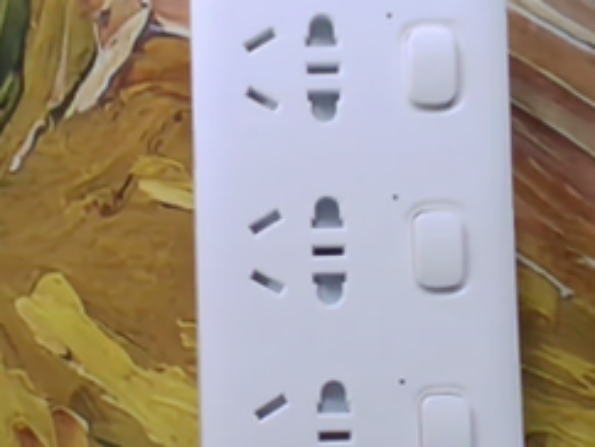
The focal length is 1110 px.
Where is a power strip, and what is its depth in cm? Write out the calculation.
Location: (355, 261)
Endpoints: (197, 283), (514, 270)
Span in pixels = √((514 - 197)² + (283 - 270)²) = 317 px
Actual span ≈ 7.1 cm
Distance from the camera = focal length · actual span / span in pixels = 1110 · 7.1 / 317 = 24.9 cm
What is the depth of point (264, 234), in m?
0.25
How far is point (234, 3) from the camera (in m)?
0.25
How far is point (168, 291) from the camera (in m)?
0.28
